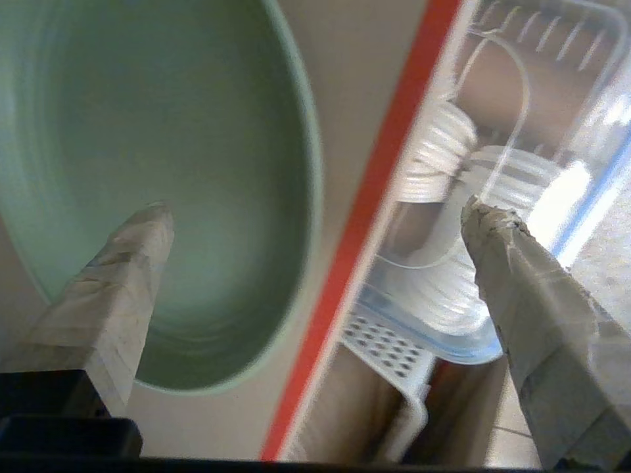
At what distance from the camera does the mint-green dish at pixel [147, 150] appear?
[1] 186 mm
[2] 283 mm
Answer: 1
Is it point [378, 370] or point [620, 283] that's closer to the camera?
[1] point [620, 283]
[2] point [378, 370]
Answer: 2
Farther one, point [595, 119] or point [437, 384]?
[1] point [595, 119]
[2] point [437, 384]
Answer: 2
